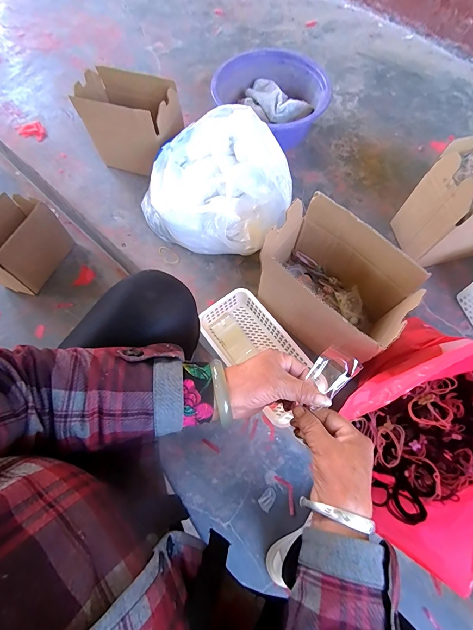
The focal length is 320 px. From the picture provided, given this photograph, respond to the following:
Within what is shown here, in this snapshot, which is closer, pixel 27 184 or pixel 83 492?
pixel 83 492

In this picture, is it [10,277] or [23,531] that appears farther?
[10,277]

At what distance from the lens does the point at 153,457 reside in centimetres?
43.6

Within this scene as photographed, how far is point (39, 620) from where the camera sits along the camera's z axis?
163 millimetres

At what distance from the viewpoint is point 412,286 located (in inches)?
19.57

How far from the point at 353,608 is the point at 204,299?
561 mm

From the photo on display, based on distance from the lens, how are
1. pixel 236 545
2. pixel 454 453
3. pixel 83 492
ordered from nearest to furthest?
pixel 83 492 → pixel 454 453 → pixel 236 545

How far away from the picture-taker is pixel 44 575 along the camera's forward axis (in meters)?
0.180

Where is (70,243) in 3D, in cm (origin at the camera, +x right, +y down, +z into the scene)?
(-50.5, -21.8, 96.2)

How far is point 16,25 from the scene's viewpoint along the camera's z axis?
1042 mm

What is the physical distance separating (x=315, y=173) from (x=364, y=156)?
0.154m

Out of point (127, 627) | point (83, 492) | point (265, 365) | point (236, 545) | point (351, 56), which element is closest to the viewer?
point (127, 627)

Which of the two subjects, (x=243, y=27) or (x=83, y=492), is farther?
(x=243, y=27)

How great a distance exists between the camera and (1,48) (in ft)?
3.340

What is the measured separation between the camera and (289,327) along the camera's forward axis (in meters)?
0.632

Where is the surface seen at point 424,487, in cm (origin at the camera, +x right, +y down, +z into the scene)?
(29.4, 27.0, 49.3)

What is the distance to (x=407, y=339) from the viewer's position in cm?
59.4

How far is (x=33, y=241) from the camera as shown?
82.2 cm

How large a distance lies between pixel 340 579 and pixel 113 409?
0.239 metres

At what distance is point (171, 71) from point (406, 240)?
0.853m

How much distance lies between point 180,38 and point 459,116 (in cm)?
88.0

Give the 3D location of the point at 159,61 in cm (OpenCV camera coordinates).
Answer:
(-24.0, -79.0, 98.5)

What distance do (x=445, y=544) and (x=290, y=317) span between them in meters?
0.388
